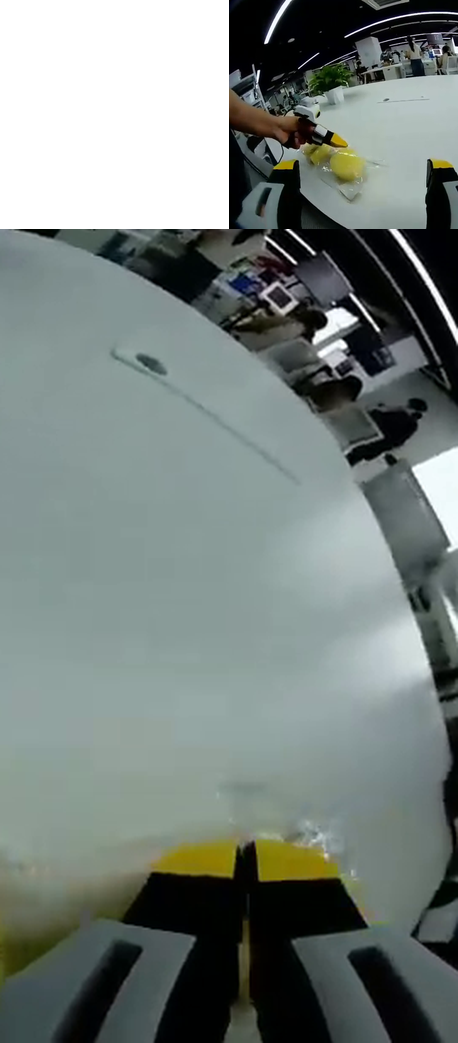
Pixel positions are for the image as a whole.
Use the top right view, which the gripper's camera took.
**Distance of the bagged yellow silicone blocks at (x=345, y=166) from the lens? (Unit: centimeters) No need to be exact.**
About 23 centimeters from the camera.

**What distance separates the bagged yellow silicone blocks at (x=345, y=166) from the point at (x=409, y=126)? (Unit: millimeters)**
About 244 millimeters.

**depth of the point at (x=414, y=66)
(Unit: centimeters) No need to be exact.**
Looks like 202 centimeters.

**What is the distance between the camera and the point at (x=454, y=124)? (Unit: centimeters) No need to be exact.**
20 centimeters from the camera.

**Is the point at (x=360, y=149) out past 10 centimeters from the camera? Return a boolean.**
true

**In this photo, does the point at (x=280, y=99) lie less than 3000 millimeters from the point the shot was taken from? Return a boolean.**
false

